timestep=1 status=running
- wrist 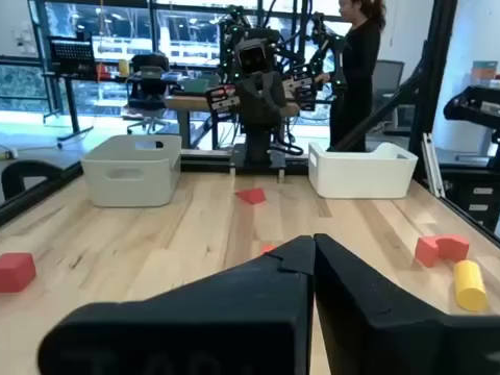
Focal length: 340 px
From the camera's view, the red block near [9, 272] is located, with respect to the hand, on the left.
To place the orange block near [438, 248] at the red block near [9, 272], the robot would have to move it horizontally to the left in the image.
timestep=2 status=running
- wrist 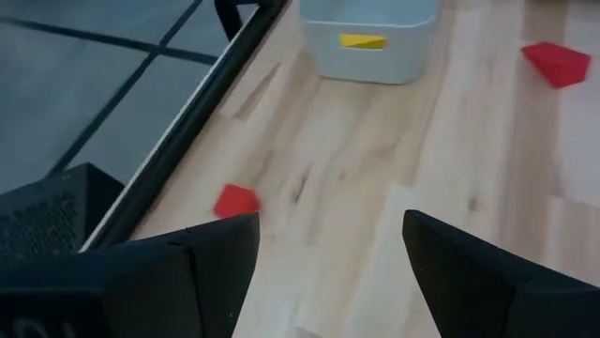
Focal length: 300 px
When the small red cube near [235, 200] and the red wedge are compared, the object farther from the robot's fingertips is the red wedge.
